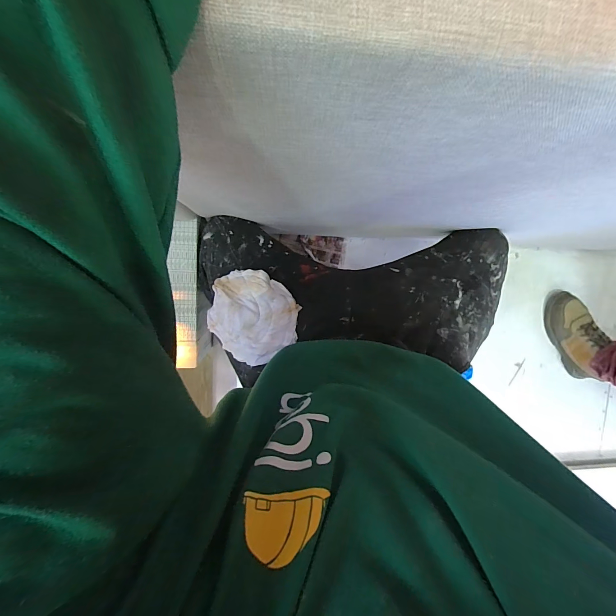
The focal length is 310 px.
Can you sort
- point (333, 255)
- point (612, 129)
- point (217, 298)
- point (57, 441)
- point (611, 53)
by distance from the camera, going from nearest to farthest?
point (57, 441)
point (611, 53)
point (612, 129)
point (217, 298)
point (333, 255)

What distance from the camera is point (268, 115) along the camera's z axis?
0.200 metres

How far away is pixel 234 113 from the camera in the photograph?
201 mm

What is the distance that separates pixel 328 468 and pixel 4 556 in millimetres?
191

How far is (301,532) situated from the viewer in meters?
0.201

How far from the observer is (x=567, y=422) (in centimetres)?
104.0

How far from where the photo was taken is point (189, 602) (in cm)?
14.8

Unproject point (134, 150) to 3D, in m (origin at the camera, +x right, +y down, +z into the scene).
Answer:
(-0.074, -0.067, 0.132)

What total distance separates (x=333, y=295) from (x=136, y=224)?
1.557ft

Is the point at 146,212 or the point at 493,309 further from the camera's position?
the point at 493,309

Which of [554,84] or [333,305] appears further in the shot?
[333,305]

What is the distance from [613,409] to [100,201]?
4.837ft

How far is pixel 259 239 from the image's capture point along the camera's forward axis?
0.611m

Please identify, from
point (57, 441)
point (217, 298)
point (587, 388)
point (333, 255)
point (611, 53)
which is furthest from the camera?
point (587, 388)

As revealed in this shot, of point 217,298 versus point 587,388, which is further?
point 587,388

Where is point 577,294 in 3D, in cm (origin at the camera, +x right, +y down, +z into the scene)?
(83.4, -4.3, 96.6)

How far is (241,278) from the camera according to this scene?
22.41 inches

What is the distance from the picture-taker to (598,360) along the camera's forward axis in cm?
88.9

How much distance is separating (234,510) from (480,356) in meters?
0.976

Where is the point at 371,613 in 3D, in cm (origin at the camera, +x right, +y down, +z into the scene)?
(3.3, 15.8, 16.1)

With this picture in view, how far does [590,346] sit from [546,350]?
10.9cm

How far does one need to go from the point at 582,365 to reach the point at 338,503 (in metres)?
1.067

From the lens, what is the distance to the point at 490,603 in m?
0.166
